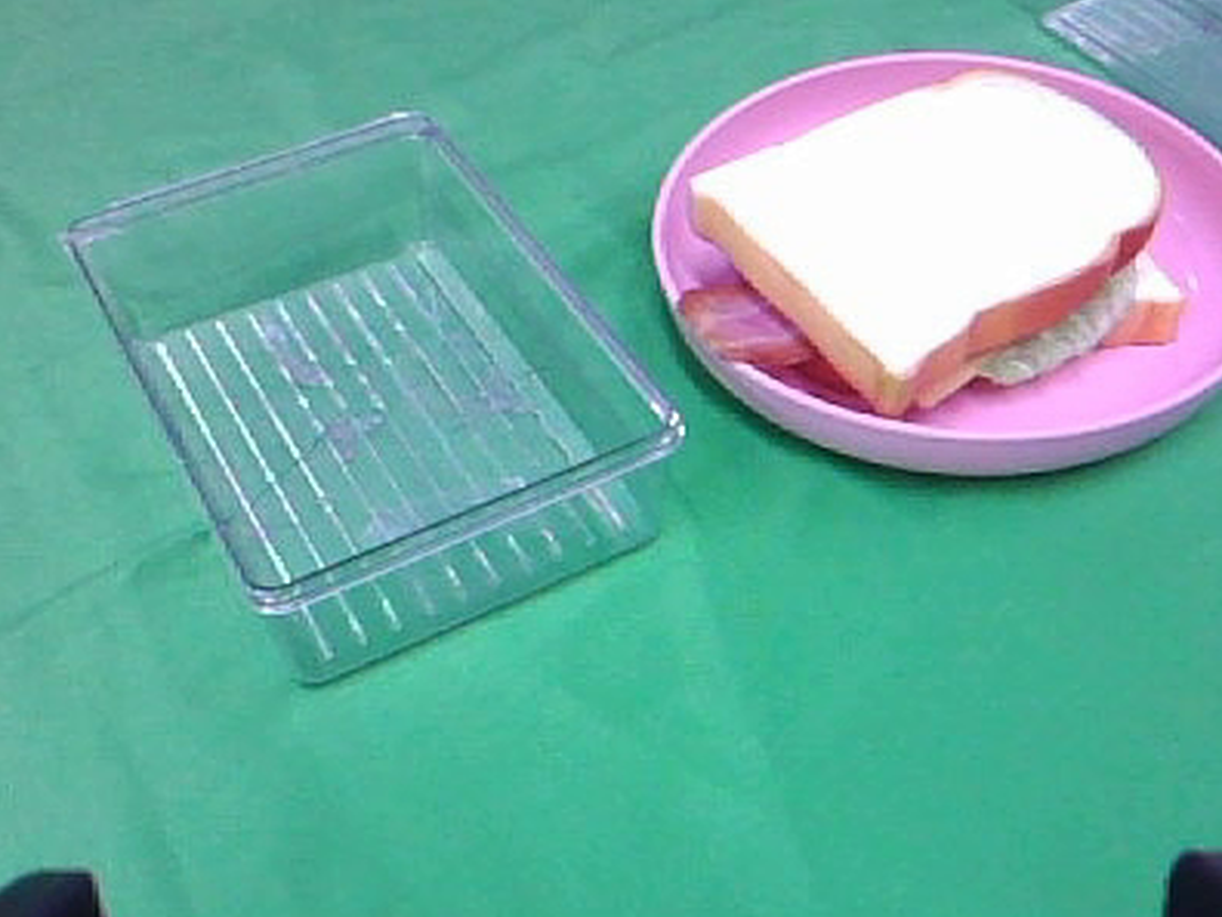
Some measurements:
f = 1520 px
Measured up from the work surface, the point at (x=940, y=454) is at 1.9cm.
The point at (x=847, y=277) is 4.7cm above the work surface.
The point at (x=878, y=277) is 4.7cm above the work surface.
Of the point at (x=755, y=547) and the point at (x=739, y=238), the point at (x=739, y=238) is higher.
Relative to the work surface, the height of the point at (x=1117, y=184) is 5.0cm.
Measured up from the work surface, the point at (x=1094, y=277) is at 4.2cm.
